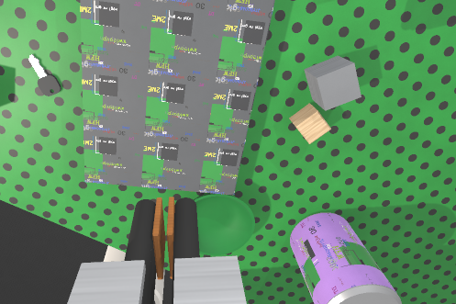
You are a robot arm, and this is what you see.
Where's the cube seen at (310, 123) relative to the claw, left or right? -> right
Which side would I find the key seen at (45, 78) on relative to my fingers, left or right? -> left
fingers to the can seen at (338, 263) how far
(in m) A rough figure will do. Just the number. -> 0.25
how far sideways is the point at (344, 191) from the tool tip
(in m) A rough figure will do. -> right 0.19
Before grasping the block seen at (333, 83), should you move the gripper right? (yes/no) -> Yes.
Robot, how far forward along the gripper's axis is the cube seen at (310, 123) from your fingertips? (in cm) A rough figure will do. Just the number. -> 17
